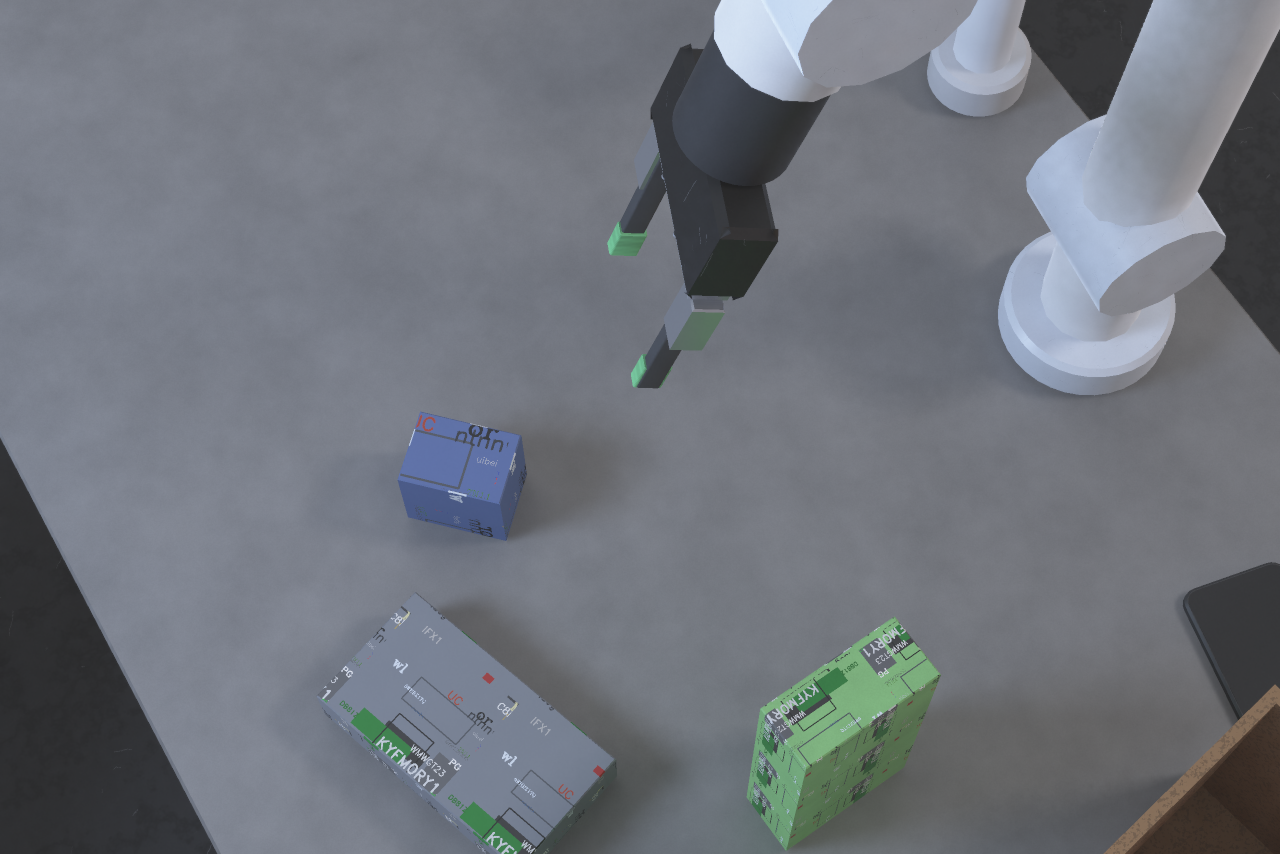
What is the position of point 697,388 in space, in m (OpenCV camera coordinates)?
(0.038, -0.025, 1.386)

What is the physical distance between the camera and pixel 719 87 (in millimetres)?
928

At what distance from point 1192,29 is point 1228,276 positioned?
3.767ft

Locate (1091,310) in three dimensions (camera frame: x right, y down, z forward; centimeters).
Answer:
(28.2, -7.3, 132.3)

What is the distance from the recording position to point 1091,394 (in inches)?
54.19

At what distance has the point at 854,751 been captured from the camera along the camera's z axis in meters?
1.137

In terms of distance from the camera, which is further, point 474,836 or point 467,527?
point 467,527

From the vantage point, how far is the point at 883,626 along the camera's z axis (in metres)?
1.125

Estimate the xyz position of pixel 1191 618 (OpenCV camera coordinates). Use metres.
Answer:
(0.341, 0.118, 1.311)

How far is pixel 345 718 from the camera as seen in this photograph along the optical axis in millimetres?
1255

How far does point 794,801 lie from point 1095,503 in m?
0.320

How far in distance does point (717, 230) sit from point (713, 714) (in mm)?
425

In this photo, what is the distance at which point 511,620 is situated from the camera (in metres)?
1.320

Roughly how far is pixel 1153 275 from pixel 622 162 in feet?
1.271

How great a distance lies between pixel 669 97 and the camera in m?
1.023

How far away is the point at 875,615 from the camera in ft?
4.331

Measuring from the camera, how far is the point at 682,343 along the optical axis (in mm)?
1033

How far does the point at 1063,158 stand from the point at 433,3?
496 mm

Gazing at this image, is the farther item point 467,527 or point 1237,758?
point 467,527

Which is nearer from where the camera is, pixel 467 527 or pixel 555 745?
pixel 555 745

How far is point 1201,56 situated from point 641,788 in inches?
21.01
